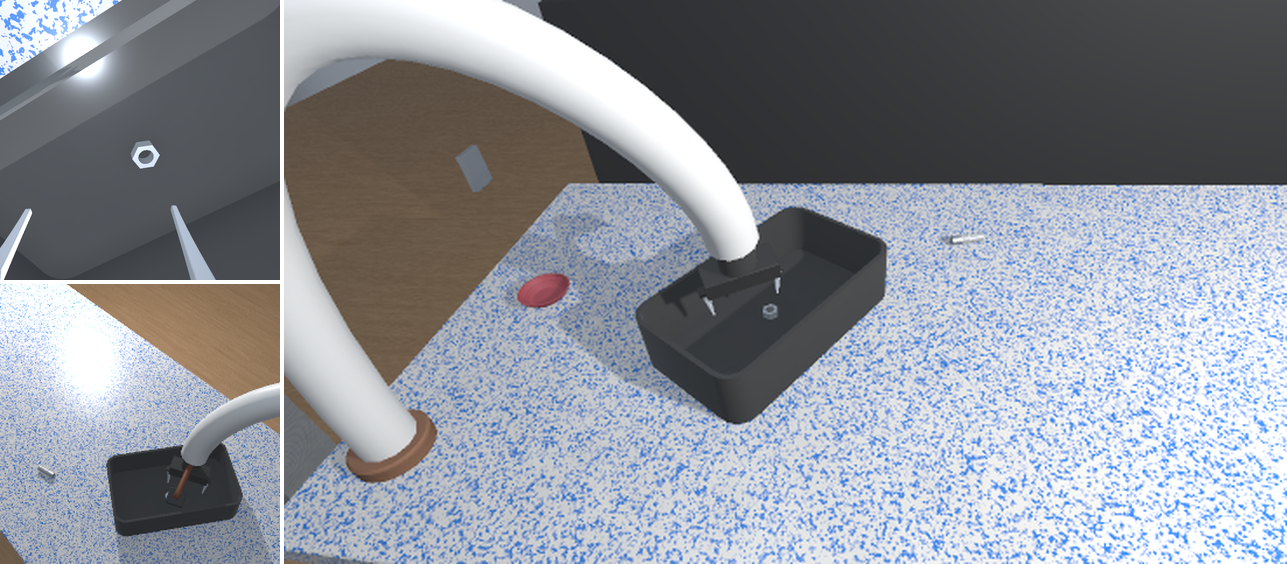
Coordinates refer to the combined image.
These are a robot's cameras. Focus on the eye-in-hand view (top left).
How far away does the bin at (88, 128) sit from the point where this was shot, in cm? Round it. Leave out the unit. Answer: 14
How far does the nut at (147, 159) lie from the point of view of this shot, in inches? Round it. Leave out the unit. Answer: 6
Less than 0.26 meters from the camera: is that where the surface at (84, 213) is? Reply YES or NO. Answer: YES
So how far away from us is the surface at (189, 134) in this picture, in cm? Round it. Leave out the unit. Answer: 16
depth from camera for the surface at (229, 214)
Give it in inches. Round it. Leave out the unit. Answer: 7
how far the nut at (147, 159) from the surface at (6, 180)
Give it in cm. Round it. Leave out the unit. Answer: 12
